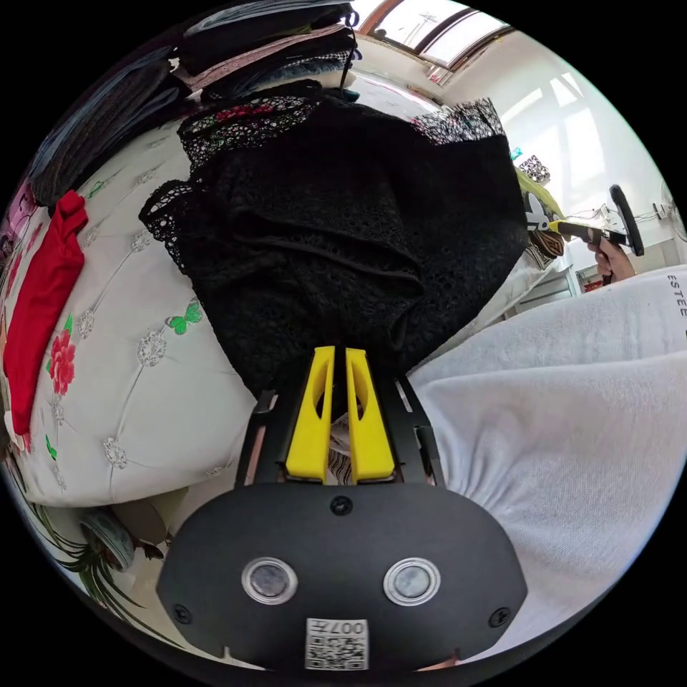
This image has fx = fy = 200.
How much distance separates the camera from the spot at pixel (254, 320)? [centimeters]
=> Approximately 15.8 cm
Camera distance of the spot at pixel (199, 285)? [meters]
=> Approximately 0.147 m
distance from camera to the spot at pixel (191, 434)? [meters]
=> Approximately 0.142 m
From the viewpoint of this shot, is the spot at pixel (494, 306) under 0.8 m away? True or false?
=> True
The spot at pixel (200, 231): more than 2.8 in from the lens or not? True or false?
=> True
